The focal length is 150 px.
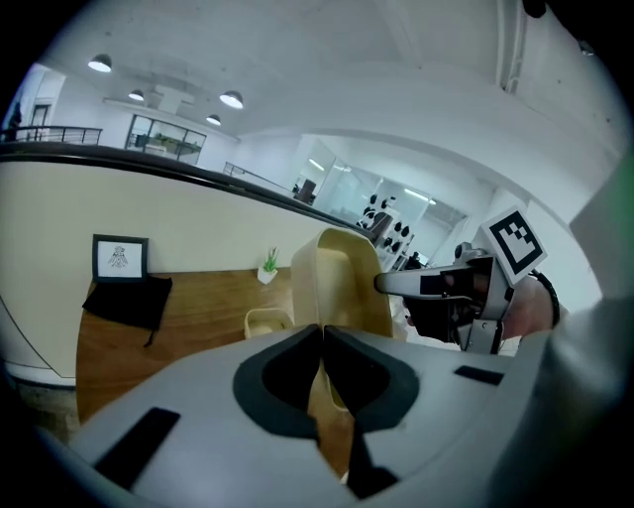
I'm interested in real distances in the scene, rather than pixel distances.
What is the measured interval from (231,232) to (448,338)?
1.736 feet

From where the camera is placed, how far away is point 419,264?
3984 mm

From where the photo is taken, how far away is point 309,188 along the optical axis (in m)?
2.295

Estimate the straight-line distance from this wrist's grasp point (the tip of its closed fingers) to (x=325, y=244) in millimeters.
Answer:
81

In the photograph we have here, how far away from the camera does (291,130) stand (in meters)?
2.590

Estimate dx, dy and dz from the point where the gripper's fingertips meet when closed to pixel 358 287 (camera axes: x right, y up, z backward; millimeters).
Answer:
(42, 9, -73)

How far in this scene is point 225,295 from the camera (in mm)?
371

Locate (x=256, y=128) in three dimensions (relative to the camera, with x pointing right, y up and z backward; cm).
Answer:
(-174.6, 344.2, -328.1)

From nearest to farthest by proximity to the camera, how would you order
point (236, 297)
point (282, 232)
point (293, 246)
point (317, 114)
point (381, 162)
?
1. point (236, 297)
2. point (282, 232)
3. point (293, 246)
4. point (317, 114)
5. point (381, 162)

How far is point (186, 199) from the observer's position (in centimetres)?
28.2

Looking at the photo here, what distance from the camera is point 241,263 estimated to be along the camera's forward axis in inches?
19.27

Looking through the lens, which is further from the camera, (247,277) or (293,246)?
(293,246)

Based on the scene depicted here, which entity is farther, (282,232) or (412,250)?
(412,250)

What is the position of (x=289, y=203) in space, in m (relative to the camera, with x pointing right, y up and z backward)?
(-0.116, 0.192, -0.574)

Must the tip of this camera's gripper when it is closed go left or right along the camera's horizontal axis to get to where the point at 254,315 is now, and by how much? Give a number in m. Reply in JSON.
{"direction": "left", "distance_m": 0.163}

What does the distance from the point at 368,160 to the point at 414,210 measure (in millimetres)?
1676

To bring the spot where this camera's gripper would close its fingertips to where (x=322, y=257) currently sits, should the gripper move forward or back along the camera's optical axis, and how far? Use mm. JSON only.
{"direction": "forward", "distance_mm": 55}

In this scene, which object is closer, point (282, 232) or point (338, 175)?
point (282, 232)

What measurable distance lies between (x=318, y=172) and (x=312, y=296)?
4160mm

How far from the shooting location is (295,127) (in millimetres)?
2381

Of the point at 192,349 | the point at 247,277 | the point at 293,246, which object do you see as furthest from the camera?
the point at 293,246

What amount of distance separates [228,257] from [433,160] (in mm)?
3545

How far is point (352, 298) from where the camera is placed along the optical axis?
6.88 inches

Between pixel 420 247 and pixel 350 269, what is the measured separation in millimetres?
4661

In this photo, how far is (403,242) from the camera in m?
3.005

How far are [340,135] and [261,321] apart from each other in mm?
2640

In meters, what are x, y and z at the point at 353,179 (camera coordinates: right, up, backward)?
(0.940, 1.993, -3.796)
